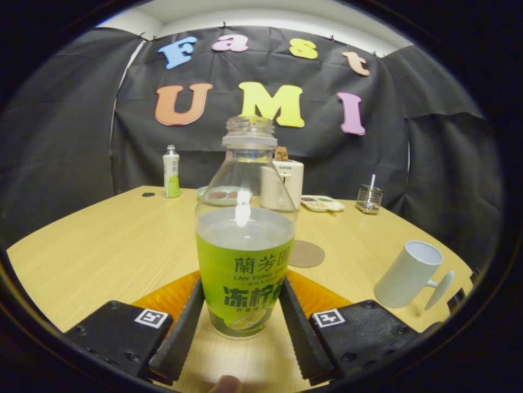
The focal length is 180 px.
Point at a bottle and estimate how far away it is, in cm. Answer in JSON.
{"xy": [245, 221], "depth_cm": 8.8}
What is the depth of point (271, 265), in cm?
9.0
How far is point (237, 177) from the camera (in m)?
0.094
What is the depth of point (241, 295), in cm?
9.2
